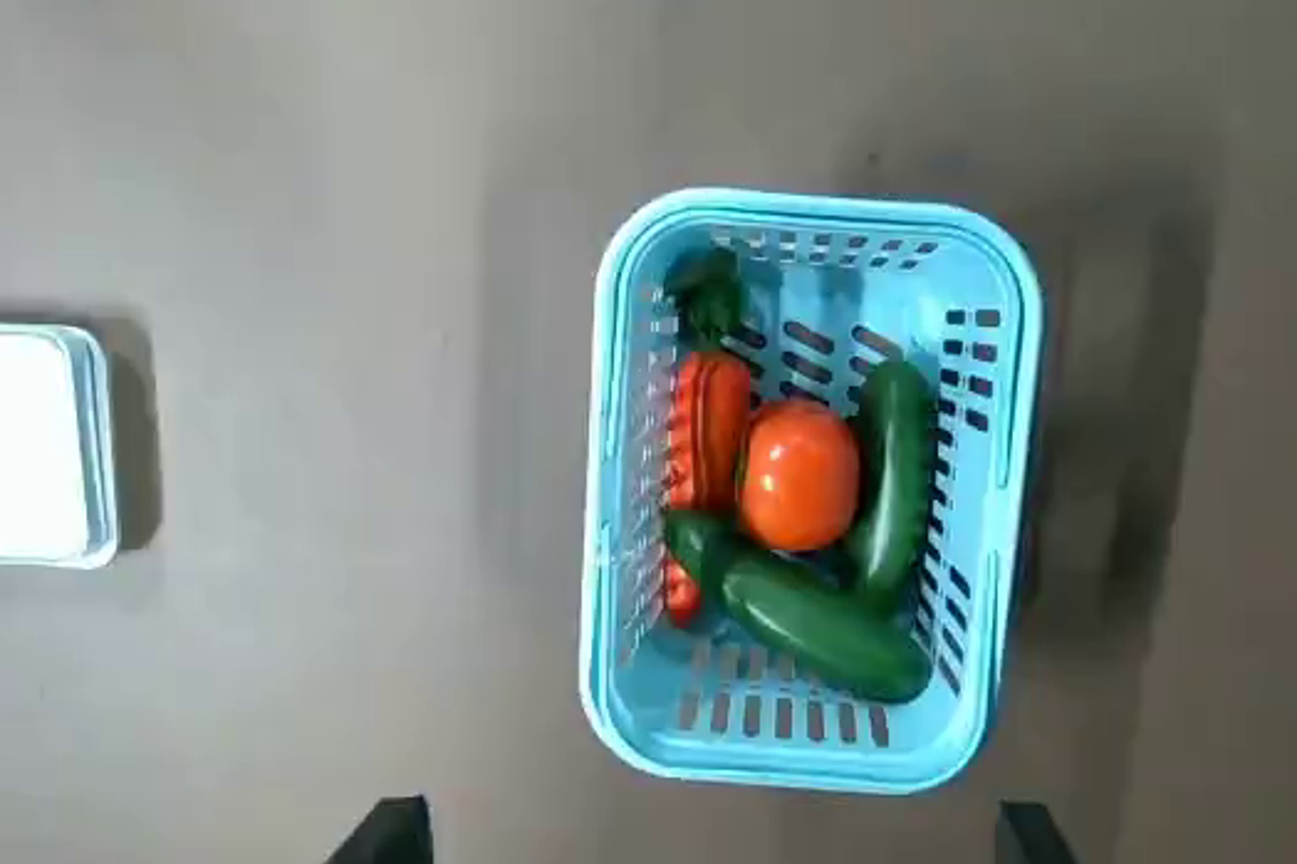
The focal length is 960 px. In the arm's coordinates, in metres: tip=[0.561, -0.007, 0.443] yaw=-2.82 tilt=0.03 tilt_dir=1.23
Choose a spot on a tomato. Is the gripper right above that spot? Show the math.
Tomato: at (800, 476)
Going straight down, the gripper lands at: (773, 480)
Offset right in the image ~ 0.015 m
Offset up in the image ~ 0.003 m
Image right, in the arm's axes = (cos(yaw), sin(yaw)) = (cos(-2.82), sin(-2.82)) = (-0.949, -0.316)
Image up, in the arm's axes = (-sin(yaw), cos(yaw)) = (0.316, -0.949)
Move = offset right * image right + offset up * image up = 0.015 * (-0.949, -0.316) + 0.003 * (0.316, -0.949) = (-0.013, -0.008) m
Target = tip + move = (0.561, -0.007) + (-0.013, -0.008) = (0.548, -0.015) m
Length of the move = sqrt((-0.013)**2 + (-0.008)**2) = 0.015 m
Lined up (within 0.02 m)? 0.015 < 0.02, so yes
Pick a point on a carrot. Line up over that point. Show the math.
Carrot: at (701, 444)
Going straight down, the gripper lands at: (773, 480)
Offset right in the image ~ -0.042 m
Offset up in the image ~ 0.016 m
Image right, in the arm's axes = (cos(yaw), sin(yaw)) = (cos(-2.82), sin(-2.82)) = (-0.949, -0.316)
Image up, in the arm's axes = (-sin(yaw), cos(yaw)) = (0.316, -0.949)
Move = offset right * image right + offset up * image up = -0.042 * (-0.949, -0.316) + 0.016 * (0.316, -0.949) = (0.045, -0.002) m
Target = tip + move = (0.561, -0.007) + (0.045, -0.002) = (0.606, -0.009) m
Length of the move = sqrt(0.045**2 + (-0.002)**2) = 0.045 m
Already lined up (within 0.02 m)? 0.045 >= 0.02, so no
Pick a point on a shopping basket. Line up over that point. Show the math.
Shopping basket: at (627, 736)
Going straight down, the gripper lands at: (773, 480)
Offset right in the image ~ -0.071 m
Offset up in the image ~ -0.114 m
Image right, in the arm's axes = (cos(yaw), sin(yaw)) = (cos(-2.82), sin(-2.82)) = (-0.949, -0.316)
Image up, in the arm's axes = (-sin(yaw), cos(yaw)) = (0.316, -0.949)
Move = offset right * image right + offset up * image up = -0.071 * (-0.949, -0.316) + (-0.114) * (0.316, -0.949) = (0.031, 0.131) m
Target = tip + move = (0.561, -0.007) + (0.031, 0.131) = (0.592, 0.124) m
Length of the move = sqrt(0.031**2 + 0.131**2) = 0.135 m
Already lined up (within 0.02 m)? 0.135 >= 0.02, so no
